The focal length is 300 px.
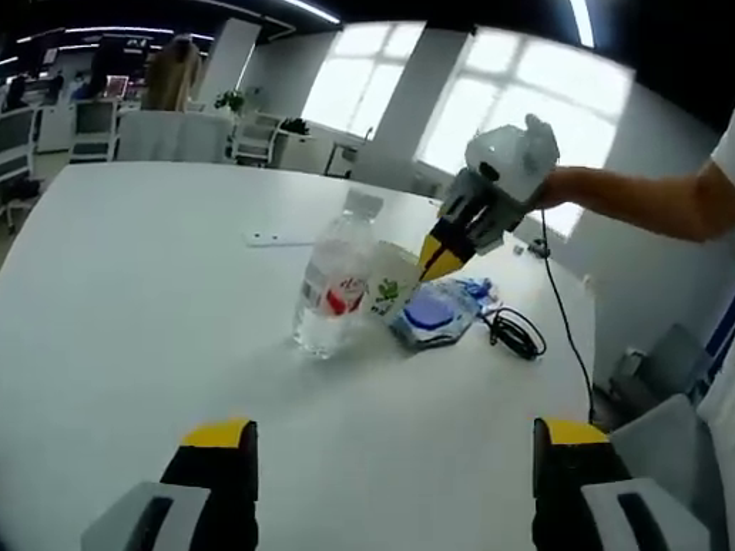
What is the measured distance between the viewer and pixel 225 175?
795 mm

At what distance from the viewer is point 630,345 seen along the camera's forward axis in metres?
1.662

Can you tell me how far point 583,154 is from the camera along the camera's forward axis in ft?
6.157

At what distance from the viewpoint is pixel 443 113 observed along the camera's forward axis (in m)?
2.749

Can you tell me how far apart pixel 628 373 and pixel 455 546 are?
2.106 meters

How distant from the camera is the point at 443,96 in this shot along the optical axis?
105.27 inches

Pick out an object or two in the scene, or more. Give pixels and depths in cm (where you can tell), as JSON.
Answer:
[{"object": "white counter", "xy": [130, 323]}, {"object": "cup", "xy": [391, 291], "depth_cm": 31.8}, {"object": "thin white strip", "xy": [277, 238], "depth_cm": 53.3}, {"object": "blue-and-white packet", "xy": [439, 311], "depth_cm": 47.5}, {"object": "clear water bottle", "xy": [332, 282]}, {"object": "bare forearm", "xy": [644, 207], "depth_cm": 24.1}]

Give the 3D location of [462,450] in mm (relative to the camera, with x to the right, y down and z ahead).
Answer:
(91, 174, 250)

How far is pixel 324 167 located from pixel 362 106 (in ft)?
3.184

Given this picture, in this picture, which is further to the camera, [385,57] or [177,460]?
[385,57]

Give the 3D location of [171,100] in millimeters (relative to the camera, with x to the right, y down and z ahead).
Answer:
(-1609, -1416, 1720)

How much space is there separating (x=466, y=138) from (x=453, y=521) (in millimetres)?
3031

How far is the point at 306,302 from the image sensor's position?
11.07 inches

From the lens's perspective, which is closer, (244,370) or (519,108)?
(244,370)

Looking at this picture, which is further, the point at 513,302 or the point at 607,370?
the point at 607,370

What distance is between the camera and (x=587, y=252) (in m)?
1.924

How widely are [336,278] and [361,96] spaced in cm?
401.9

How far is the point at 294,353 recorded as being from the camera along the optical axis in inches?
11.87
